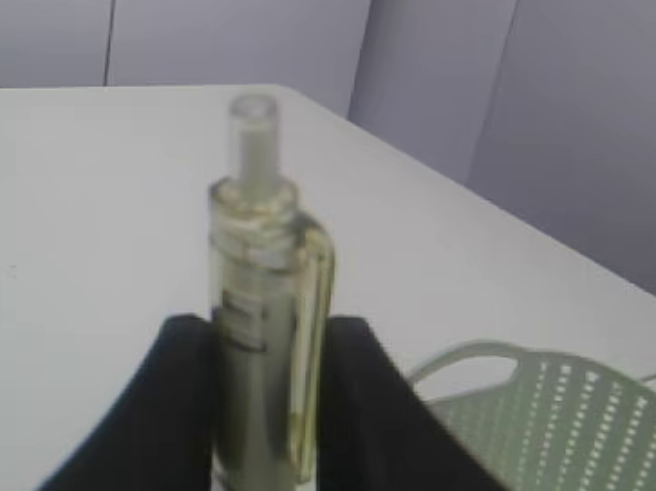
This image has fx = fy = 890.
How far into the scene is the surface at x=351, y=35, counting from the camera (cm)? It's roughly 122.2 cm from the lens.
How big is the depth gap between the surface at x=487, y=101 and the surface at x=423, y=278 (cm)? 43.9 cm, approximately.
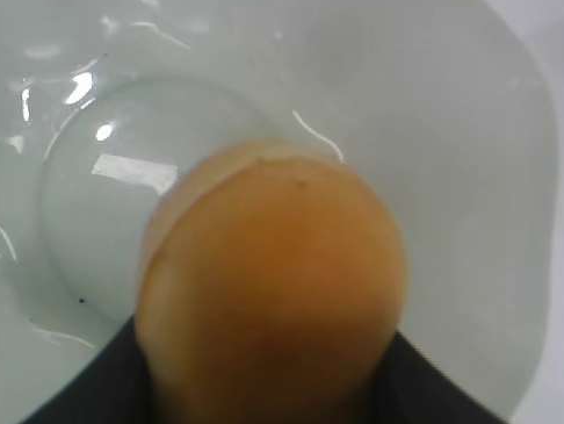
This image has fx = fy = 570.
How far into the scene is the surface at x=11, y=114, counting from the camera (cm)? It's roughly 18.6 cm from the lens.
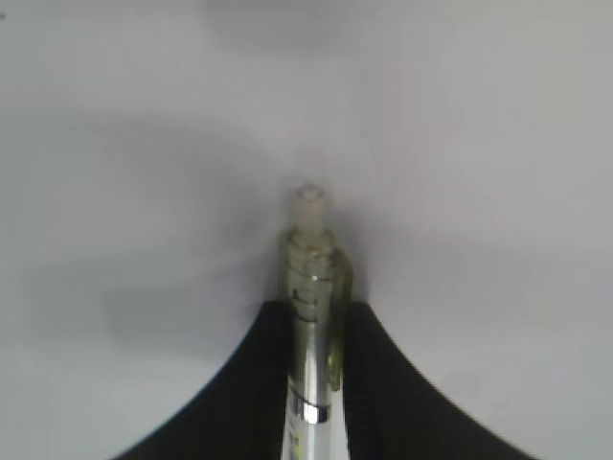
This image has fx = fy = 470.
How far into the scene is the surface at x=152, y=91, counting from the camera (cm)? It's roughly 8.8 cm from the lens.
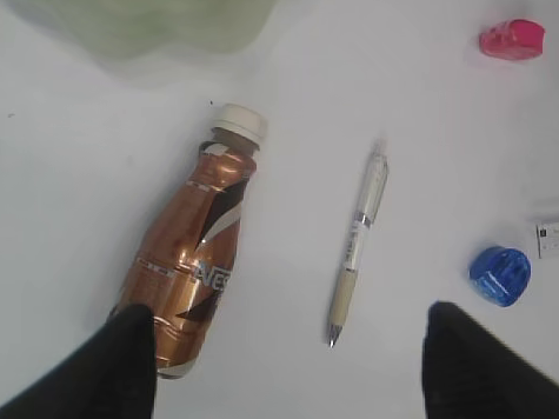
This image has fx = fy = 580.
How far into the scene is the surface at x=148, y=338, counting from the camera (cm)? It's roughly 11.3 cm from the lens.
